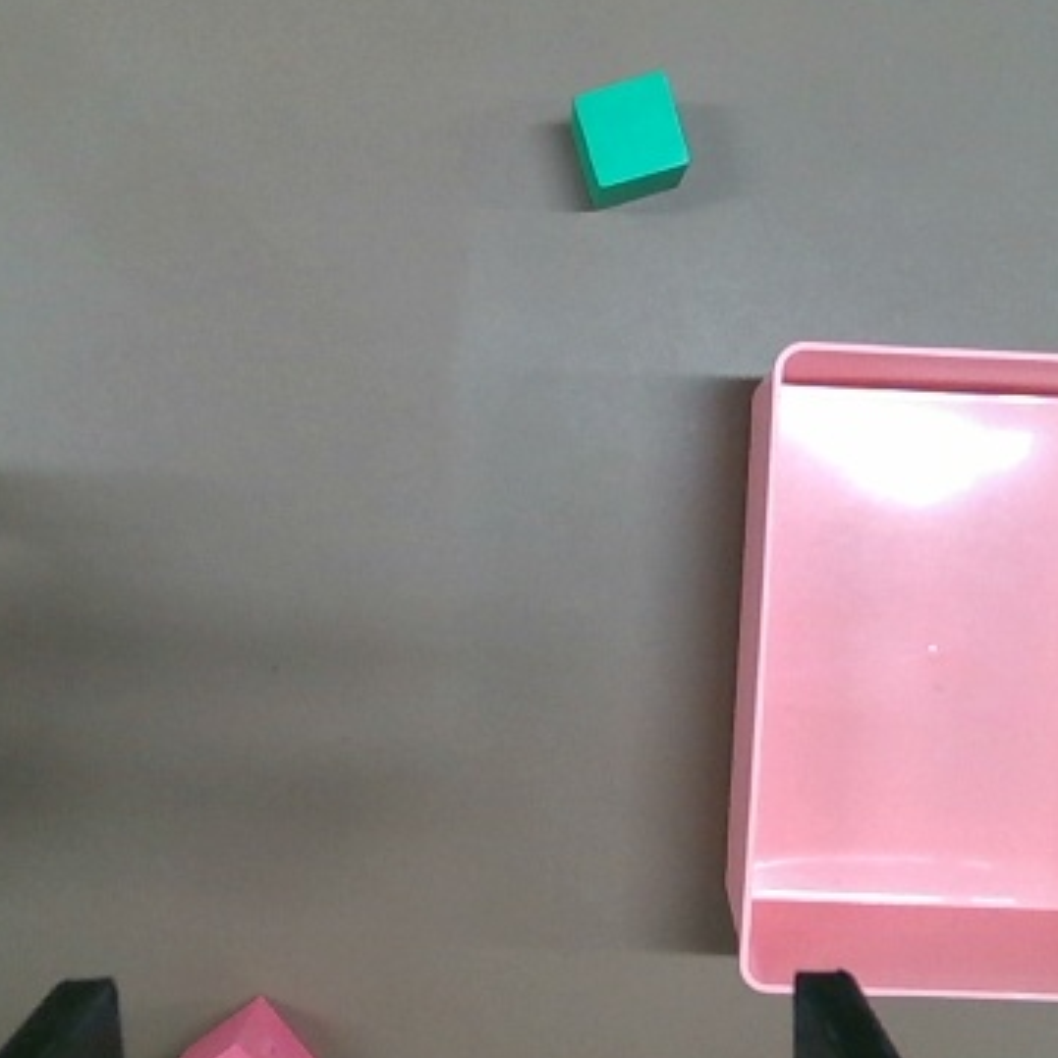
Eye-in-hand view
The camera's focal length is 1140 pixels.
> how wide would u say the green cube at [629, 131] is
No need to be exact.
About 5 centimetres.
